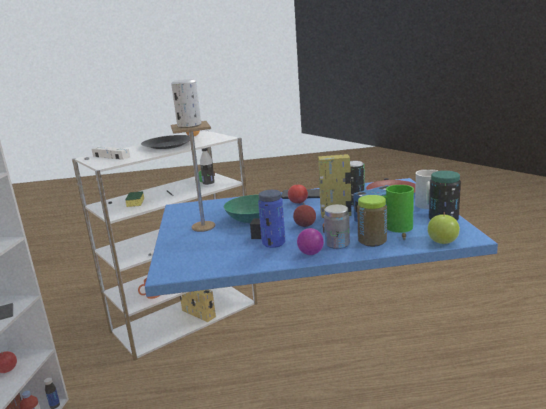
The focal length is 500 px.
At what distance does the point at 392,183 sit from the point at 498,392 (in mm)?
1042

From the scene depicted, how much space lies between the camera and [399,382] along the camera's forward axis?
2.14 meters

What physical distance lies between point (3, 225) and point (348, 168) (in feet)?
4.42

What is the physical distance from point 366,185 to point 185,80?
29.24 inches

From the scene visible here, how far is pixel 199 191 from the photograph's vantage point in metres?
1.44

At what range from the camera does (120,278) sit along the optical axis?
2274 millimetres

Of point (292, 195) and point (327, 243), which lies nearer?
point (327, 243)

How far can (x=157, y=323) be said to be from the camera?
2.70 m

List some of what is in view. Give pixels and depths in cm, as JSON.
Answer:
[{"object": "ball", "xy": [310, 241], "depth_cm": 121.6}, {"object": "mug", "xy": [399, 208], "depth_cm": 131.8}, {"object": "jar", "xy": [271, 218], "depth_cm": 127.7}, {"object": "can", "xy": [186, 103], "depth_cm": 132.2}]

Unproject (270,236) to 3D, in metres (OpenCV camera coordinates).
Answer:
(-0.006, 0.082, 1.294)

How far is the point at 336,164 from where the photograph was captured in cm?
142.7

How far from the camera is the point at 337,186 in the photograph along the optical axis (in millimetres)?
1449

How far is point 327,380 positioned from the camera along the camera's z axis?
2.19 metres

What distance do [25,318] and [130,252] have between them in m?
0.56

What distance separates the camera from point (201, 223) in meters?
1.48

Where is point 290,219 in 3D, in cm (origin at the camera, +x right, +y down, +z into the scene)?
(5.2, 4.4, 149.4)

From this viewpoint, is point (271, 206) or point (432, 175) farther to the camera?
point (432, 175)

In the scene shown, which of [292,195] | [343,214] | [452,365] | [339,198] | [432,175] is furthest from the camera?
[452,365]
